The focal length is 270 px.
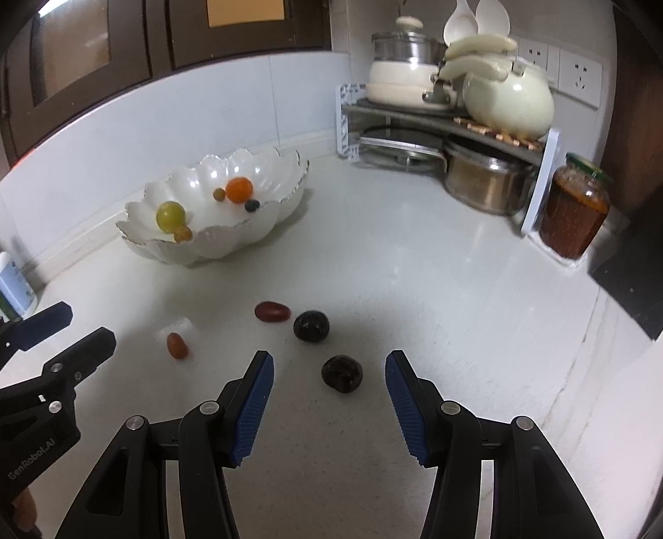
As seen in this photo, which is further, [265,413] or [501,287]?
[501,287]

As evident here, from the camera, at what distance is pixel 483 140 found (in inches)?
11.38

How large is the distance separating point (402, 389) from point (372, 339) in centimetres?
13.0

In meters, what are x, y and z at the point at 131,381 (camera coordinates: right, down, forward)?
(-0.188, 0.102, 0.183)

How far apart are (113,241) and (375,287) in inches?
18.49

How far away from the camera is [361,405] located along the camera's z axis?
0.174 m

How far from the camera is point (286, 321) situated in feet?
0.768

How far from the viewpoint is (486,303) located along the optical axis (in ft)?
0.780

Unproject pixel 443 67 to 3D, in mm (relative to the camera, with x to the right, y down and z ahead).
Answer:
(165, -303, 288)

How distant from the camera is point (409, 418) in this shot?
0.078m

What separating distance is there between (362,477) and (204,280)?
0.828 ft

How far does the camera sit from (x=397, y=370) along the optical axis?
0.097m

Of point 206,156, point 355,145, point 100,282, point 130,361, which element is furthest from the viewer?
point 355,145

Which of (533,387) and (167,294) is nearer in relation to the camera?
(533,387)

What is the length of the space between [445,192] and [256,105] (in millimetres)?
380

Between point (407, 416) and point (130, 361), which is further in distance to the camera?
point (130, 361)

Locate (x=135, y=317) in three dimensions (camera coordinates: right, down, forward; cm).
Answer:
(-22.3, 5.1, 24.1)

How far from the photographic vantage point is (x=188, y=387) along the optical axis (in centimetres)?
18.4

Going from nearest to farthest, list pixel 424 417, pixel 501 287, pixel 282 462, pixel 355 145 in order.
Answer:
pixel 424 417 < pixel 282 462 < pixel 501 287 < pixel 355 145

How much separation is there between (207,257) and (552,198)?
455mm

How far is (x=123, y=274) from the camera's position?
0.299 m

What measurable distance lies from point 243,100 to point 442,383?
52.2cm

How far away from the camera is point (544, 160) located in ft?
0.752
